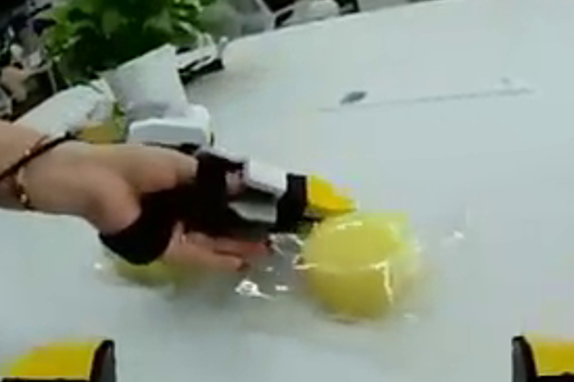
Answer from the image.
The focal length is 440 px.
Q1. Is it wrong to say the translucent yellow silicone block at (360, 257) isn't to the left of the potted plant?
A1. no

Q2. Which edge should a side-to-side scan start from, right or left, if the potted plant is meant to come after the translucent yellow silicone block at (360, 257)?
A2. right

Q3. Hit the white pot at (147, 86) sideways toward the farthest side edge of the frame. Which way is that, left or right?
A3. right

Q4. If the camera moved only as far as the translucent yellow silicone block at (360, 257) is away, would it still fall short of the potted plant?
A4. yes

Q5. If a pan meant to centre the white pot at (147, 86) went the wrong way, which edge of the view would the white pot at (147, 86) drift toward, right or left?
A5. left

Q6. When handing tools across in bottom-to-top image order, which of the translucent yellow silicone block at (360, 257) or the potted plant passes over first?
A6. the translucent yellow silicone block

